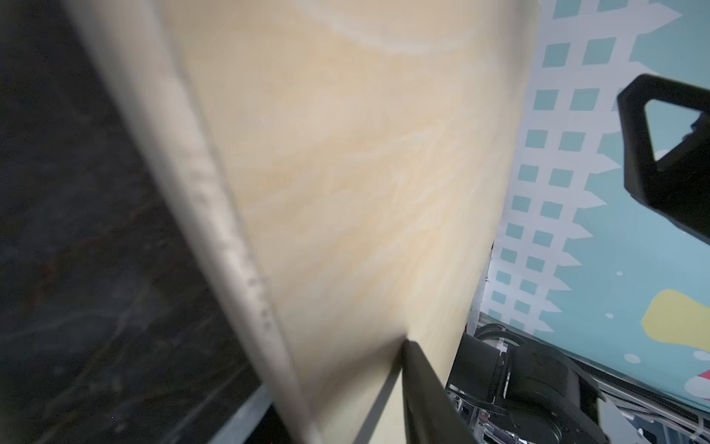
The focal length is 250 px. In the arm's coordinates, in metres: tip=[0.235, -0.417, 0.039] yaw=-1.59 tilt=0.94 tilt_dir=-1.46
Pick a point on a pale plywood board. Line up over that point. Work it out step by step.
Pale plywood board: at (361, 102)
Going straight down, the gripper lands at: (358, 355)
Gap right in the picture ≈ -0.018 m
Gap up in the picture ≈ 0.084 m
Picture right, in the arm's axes = (cos(yaw), sin(yaw)) = (cos(-1.59), sin(-1.59)) = (-0.019, -1.000)
Picture up, in the arm's axes = (-sin(yaw), cos(yaw)) = (1.000, -0.019)
Move = gap right × picture right + gap up × picture up = -0.018 × (-0.019, -1.000) + 0.084 × (1.000, -0.019) = (0.084, 0.016) m
Goal = tip + move = (0.235, -0.417) + (0.084, 0.016) = (0.319, -0.401) m
Length of the move = √(0.084² + 0.016²) = 0.086 m
Already lined up (within 0.02 m)? 0.086 ≥ 0.02, so no
